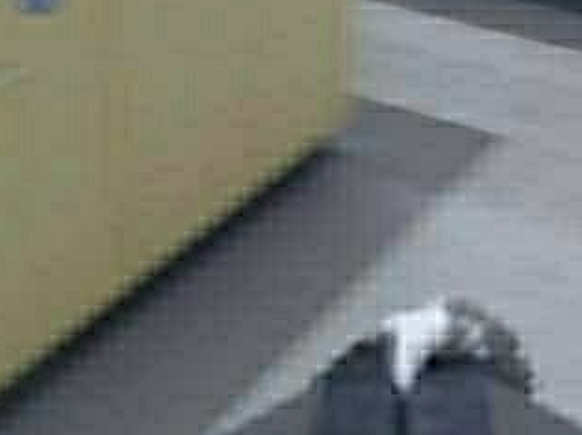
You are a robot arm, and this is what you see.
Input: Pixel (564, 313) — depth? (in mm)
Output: Approx. 2315 mm
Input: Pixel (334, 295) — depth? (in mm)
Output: Approx. 2373 mm
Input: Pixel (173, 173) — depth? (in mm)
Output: Approx. 2284 mm
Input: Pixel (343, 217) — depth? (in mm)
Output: Approx. 2629 mm
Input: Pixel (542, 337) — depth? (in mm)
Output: Approx. 2243 mm
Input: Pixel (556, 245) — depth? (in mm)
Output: Approx. 2536 mm
